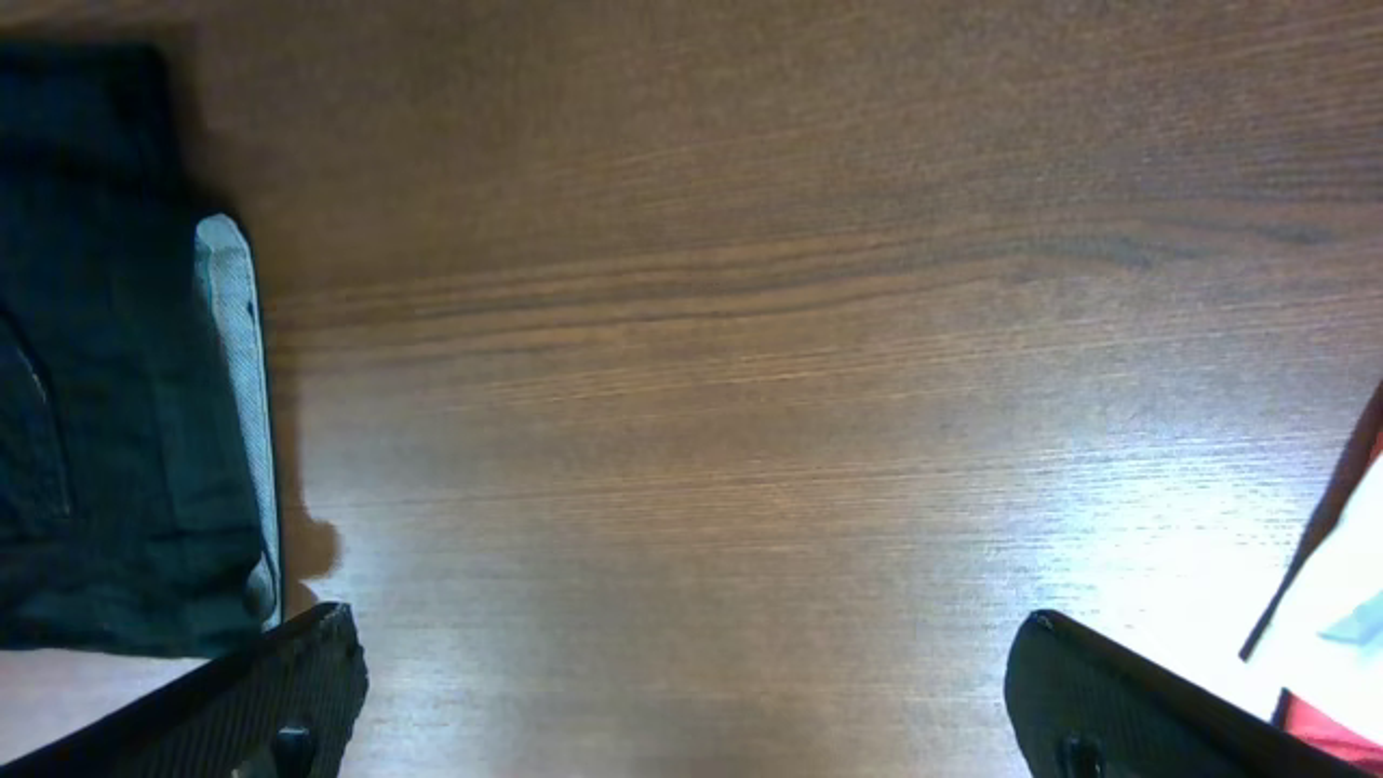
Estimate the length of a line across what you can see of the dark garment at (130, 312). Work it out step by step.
Actual size ~ 30.4 cm
Opposite edges: (130, 48), (130, 651)
Apparent size = 651 - 48 = 603 px
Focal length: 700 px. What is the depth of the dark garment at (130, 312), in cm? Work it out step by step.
Distance from the camera = focal length * actual size / apparent size = 700 * 30.4 / 603 = 35.3 cm
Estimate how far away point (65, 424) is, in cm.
34.3
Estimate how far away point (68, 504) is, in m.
0.353
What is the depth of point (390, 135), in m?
0.305
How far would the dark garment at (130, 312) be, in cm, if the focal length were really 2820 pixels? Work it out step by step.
Distance from the camera = focal length * actual size / apparent size = 2820 * 30.4 / 603 = 142.2 cm
